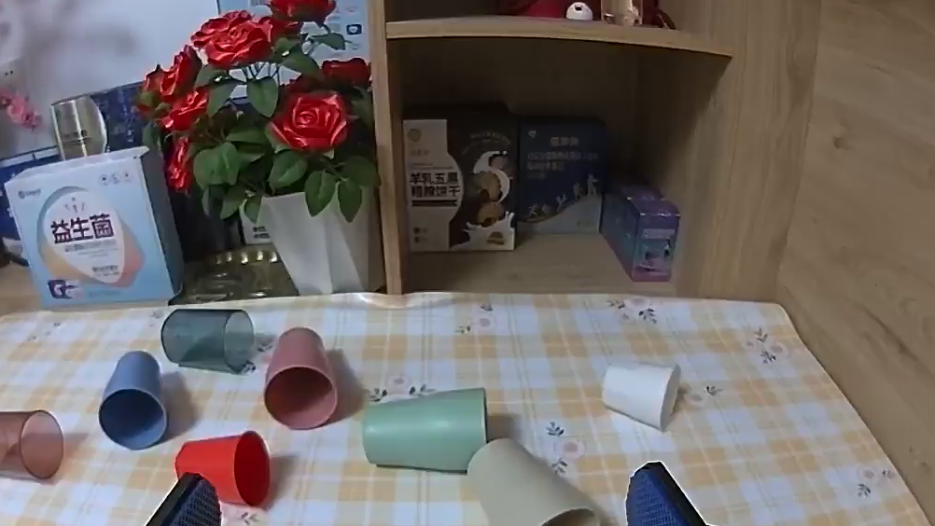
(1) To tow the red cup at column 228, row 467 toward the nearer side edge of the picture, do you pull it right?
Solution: no
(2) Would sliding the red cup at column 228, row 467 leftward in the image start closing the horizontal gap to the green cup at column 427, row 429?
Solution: no
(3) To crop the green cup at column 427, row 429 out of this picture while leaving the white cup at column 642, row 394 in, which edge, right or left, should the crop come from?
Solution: left
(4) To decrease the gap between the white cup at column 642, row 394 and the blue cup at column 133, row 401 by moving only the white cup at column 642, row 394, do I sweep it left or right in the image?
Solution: left
